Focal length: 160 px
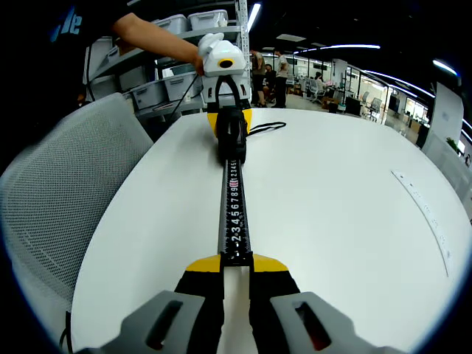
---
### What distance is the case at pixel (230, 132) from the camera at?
Approximately 0.222 meters

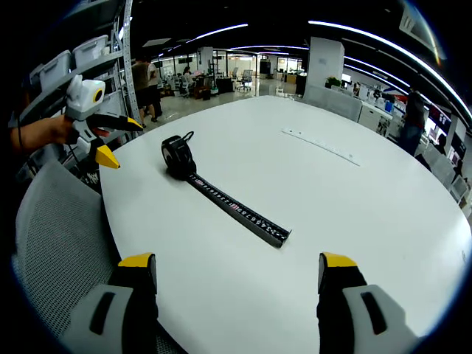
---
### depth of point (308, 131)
Approximately 0.535 meters

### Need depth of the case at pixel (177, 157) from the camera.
Approximately 0.298 meters

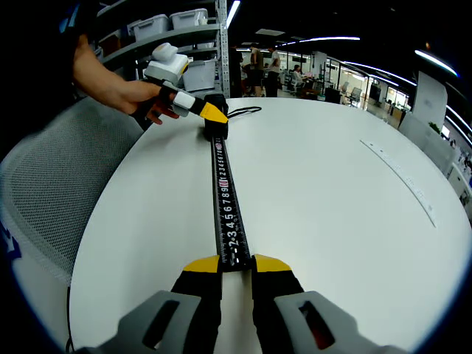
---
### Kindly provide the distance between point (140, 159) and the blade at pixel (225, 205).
Approximately 0.216 meters

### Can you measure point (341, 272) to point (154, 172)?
Approximately 0.277 meters

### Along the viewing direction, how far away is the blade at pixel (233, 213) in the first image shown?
Approximately 0.158 meters

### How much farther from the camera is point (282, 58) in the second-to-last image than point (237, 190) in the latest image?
4.449 meters

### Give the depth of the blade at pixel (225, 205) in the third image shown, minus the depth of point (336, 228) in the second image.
-0.072 meters

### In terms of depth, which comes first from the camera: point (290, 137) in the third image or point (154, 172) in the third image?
Point (154, 172) in the third image

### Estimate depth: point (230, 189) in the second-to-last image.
Approximately 0.310 meters

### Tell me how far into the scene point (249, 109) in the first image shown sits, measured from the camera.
Approximately 0.279 meters

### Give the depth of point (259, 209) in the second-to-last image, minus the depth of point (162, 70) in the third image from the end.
-1.833 meters

